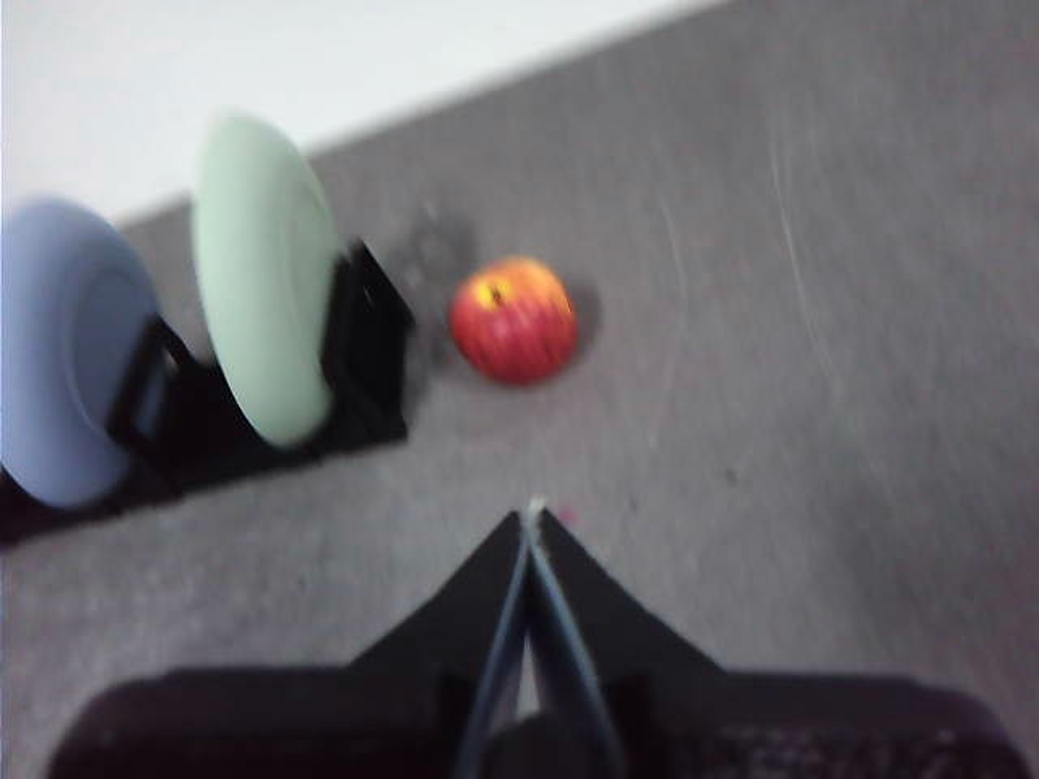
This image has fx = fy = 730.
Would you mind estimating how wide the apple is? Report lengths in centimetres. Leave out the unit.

7.1

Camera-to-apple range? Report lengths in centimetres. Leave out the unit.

41.2

